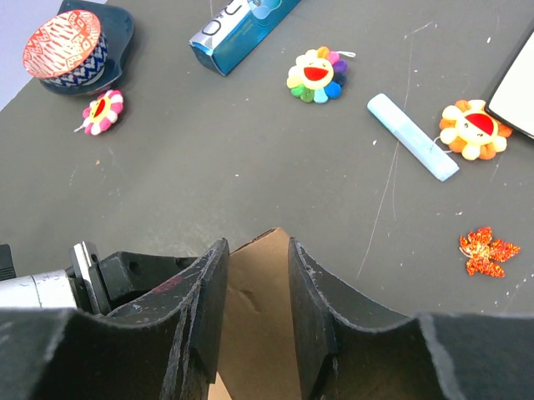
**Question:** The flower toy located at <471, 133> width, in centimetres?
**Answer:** Roughly 6.7 centimetres

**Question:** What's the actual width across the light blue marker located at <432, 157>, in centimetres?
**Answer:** Roughly 2.3 centimetres

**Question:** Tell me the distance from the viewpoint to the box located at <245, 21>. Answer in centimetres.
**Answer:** Roughly 41.8 centimetres

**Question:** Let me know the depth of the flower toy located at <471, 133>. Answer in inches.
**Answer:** Roughly 12.7 inches

